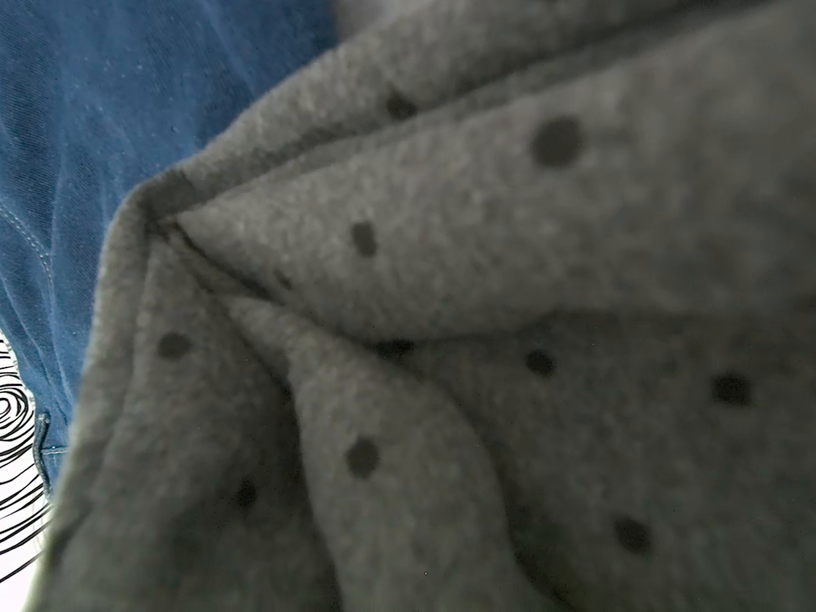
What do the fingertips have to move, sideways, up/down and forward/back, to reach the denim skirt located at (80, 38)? left by 7.6 cm, up by 8.5 cm, forward by 5.4 cm
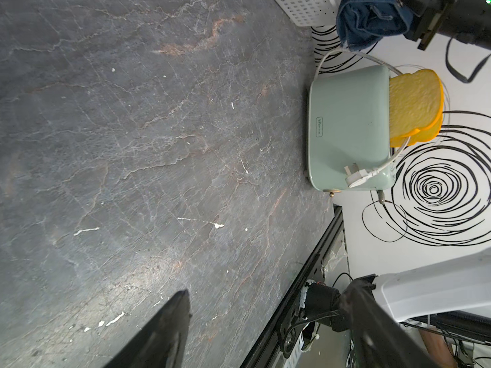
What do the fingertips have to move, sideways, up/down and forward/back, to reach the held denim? right by 16.3 cm, up by 12.7 cm, forward by 37.5 cm
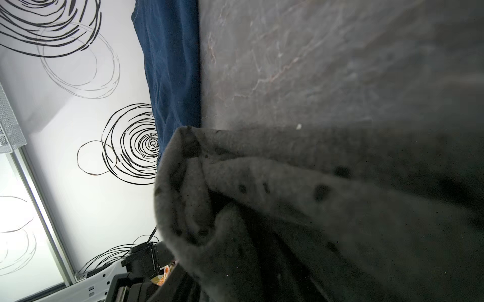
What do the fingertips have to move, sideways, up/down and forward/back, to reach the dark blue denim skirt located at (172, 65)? left by 7.2 cm, up by 8.3 cm, forward by 13.9 cm
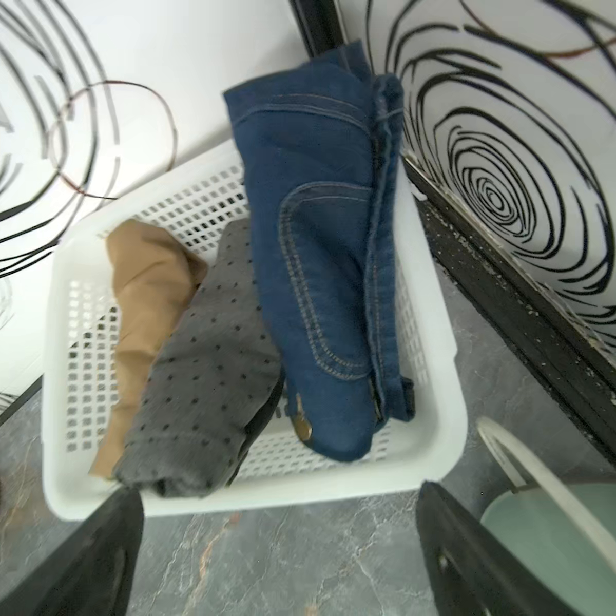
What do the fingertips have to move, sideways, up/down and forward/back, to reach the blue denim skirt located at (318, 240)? right by 2.3 cm, up by 2.5 cm, forward by 15.4 cm
